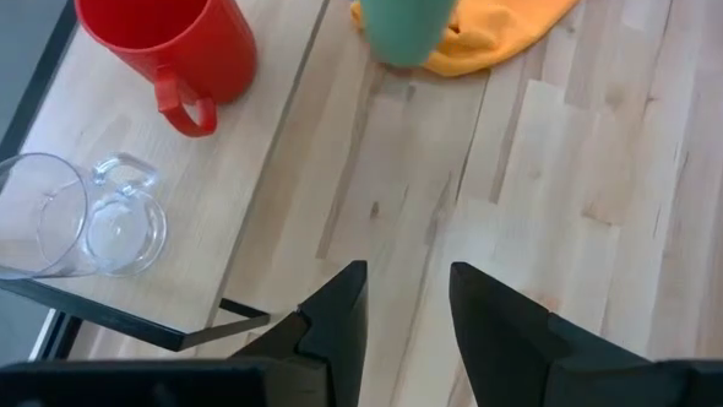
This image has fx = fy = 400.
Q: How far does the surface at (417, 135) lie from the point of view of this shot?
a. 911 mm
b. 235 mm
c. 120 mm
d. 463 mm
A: d
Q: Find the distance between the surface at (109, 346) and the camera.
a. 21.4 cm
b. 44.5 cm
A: b
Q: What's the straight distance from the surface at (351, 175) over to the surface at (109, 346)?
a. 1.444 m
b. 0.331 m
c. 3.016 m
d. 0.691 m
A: b
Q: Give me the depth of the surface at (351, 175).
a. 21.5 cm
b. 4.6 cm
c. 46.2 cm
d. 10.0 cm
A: c
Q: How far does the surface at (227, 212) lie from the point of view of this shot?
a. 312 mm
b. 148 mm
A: a
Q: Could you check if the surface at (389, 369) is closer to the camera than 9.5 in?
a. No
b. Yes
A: a
